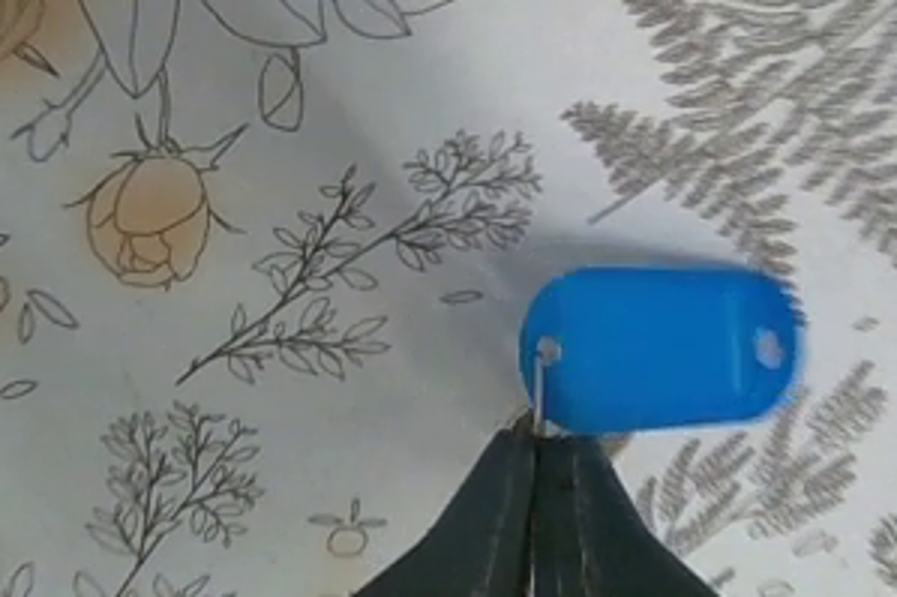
Let's figure out how wide the blue key @ (649,346) is. (Unit: cm)
2.2 cm.
longest dimension the blue key @ (649,346)
(Unit: cm)
4.1 cm.
Checking: how far is the blue key @ (649,346) from my camera right now? (Unit: cm)
15.8 cm.
